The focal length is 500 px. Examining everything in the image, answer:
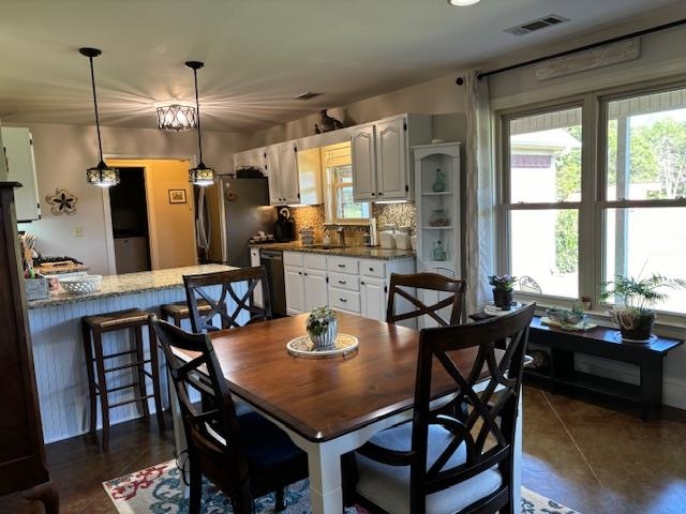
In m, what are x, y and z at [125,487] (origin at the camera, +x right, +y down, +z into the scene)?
(-1.10, 1.17, 2.51)

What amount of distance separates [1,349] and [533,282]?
11.7 ft

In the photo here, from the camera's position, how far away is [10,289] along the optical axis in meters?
2.06

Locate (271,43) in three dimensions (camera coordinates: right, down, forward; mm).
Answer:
(-478, -1435, 3336)

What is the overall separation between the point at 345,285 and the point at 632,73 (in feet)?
9.59

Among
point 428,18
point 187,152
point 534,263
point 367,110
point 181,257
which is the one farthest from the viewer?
point 181,257

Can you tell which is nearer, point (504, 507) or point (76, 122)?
point (504, 507)

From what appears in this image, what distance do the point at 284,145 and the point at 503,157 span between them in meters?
2.88

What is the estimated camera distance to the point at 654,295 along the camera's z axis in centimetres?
315

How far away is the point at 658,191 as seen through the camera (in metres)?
3.26

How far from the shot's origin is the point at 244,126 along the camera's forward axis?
6.65 meters

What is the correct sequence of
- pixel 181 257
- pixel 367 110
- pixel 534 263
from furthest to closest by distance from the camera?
1. pixel 181 257
2. pixel 367 110
3. pixel 534 263

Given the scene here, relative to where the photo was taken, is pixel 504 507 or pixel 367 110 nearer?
pixel 504 507

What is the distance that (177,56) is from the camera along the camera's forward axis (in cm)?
348

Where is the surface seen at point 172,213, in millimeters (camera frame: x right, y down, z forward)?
(-2722, -691, 7914)

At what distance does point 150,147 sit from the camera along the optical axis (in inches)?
253

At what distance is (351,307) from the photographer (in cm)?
491

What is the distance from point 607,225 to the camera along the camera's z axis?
354 cm

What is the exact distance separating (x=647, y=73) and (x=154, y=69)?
3.42 m

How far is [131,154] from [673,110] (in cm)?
572

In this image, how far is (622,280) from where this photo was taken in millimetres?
3328

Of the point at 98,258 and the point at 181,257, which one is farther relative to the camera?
the point at 181,257

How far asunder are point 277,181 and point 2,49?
3.43 m
